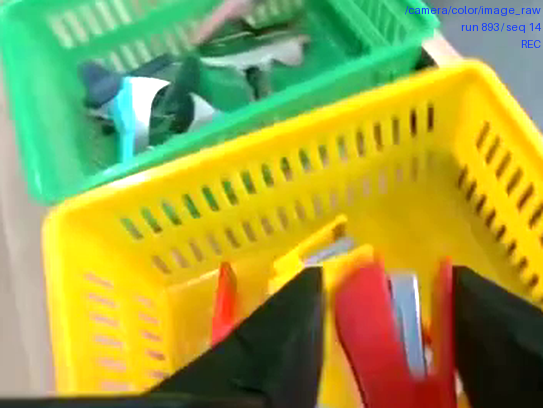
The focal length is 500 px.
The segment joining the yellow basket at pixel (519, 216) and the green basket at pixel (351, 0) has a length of 13 cm.
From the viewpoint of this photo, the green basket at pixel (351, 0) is 23 cm away.
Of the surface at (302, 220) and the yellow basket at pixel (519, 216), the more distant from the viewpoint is the surface at (302, 220).
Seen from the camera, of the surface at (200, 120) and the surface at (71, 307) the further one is the surface at (200, 120).
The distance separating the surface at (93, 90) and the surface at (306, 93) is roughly 10 cm.
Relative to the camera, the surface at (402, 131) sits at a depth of 18 cm.
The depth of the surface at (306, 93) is 17 cm.
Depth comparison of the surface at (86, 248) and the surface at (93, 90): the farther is the surface at (93, 90).
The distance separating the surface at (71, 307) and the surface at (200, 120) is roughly 10 cm.
